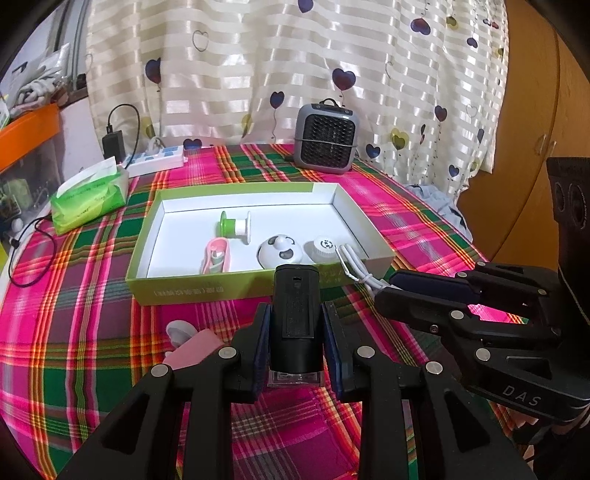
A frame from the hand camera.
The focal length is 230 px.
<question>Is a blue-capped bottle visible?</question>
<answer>no</answer>
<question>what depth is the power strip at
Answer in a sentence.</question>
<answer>The distance between the camera and the power strip comes out to 0.348 m.</answer>
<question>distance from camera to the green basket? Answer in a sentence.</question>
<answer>I can't answer that: there isn't a green basket in the photo.</answer>
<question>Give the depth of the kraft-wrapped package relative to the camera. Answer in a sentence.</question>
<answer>This photo doesn't show any kraft-wrapped package.</answer>
